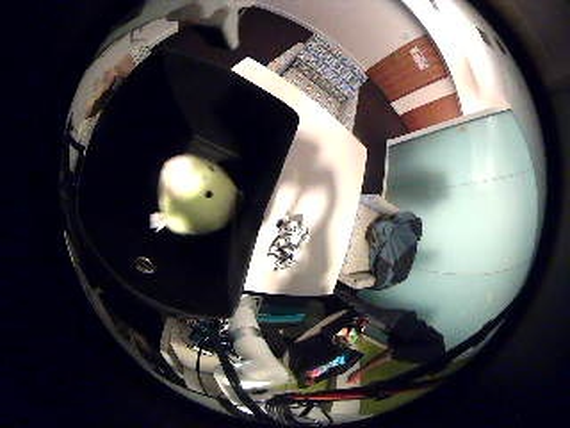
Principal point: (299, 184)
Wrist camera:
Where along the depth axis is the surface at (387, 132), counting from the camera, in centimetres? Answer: 280.0 centimetres
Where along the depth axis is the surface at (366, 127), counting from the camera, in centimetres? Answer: 227.6 centimetres
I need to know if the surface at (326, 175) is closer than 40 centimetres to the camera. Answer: no
